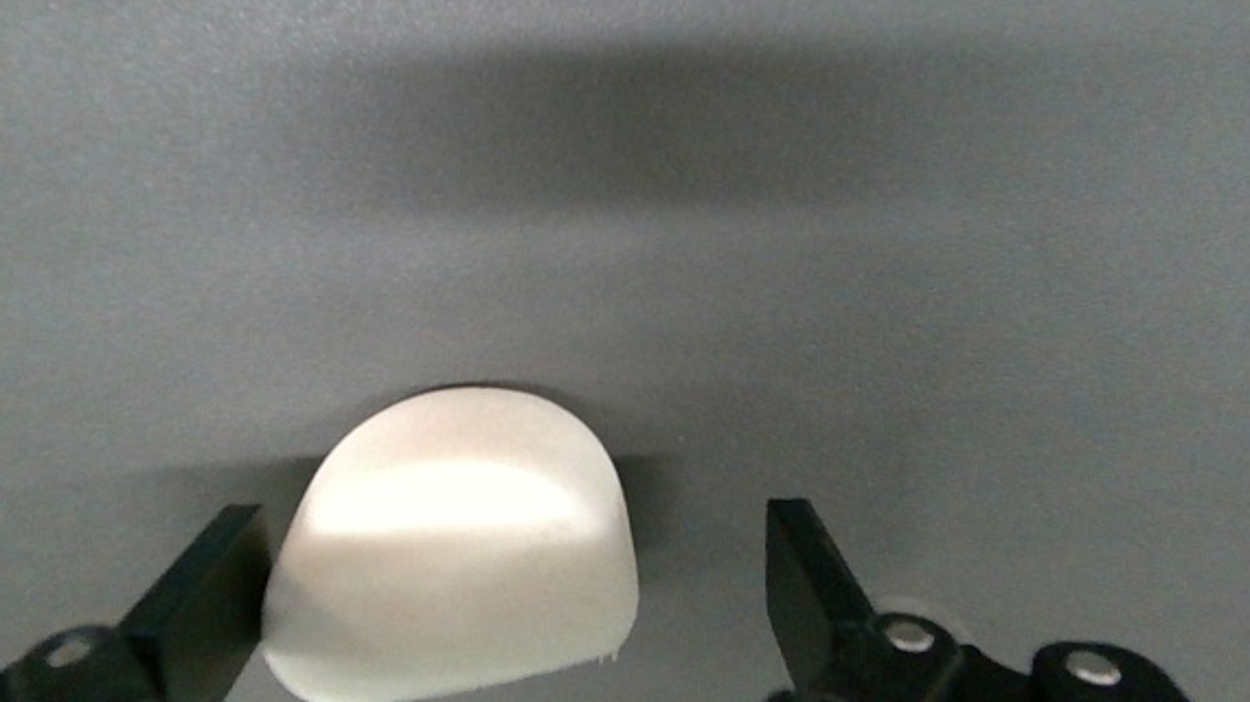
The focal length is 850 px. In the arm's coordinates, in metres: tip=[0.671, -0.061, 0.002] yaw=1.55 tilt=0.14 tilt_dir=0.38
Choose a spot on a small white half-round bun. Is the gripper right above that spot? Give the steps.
Small white half-round bun: pixel (452, 551)
Spot straight below the gripper: (521, 556)
Error right in the image: about -0.010 m
Error up in the image: about 0.018 m
Image right, in the arm's axes = (cos(yaw), sin(yaw)) = (cos(1.55), sin(1.55)) = (0.021, 1.000)
Image up, in the arm's axes = (-sin(yaw), cos(yaw)) = (-1.000, 0.021)
Move = error right * image right + error up * image up = -0.010 * (0.021, 1.000) + 0.018 * (-1.000, 0.021) = (-0.018, -0.010) m
Target = tip + move = (0.671, -0.061) + (-0.018, -0.010) = (0.653, -0.071) m
Length of the move = sqrt((-0.018)^2 + (-0.010)^2) = 0.021 m
Lined up (within 0.02 m)? 0.021 >= 0.02, so no
